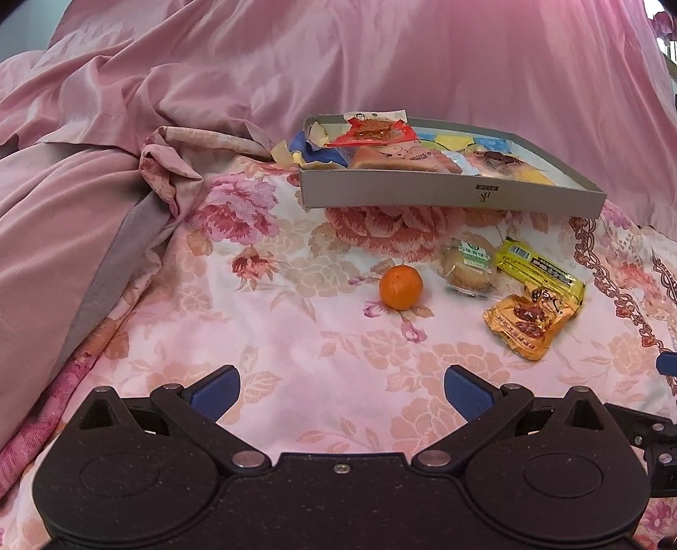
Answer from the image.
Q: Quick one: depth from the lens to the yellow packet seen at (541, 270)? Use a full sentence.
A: Looking through the camera, the yellow packet seen at (541, 270) is about 28.1 centimetres away.
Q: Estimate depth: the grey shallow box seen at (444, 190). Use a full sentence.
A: The camera is separated from the grey shallow box seen at (444, 190) by 25.7 centimetres.
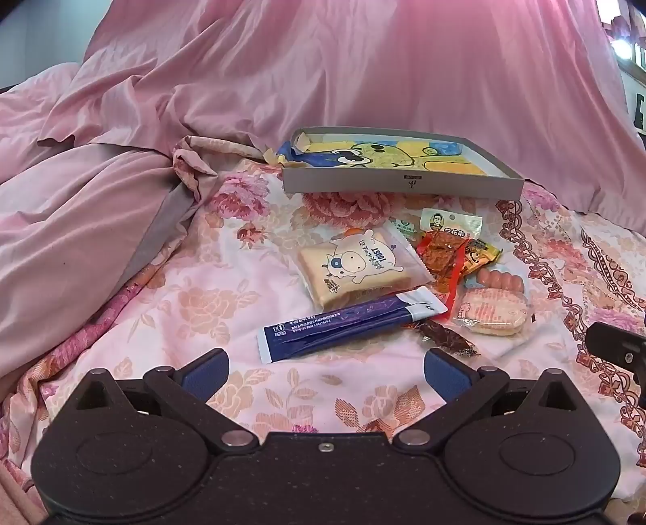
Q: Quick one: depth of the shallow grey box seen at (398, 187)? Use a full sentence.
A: Looking through the camera, the shallow grey box seen at (398, 187) is about 37.0 centimetres away.
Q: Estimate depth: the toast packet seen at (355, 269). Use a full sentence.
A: The camera is separated from the toast packet seen at (355, 269) by 31.5 centimetres.
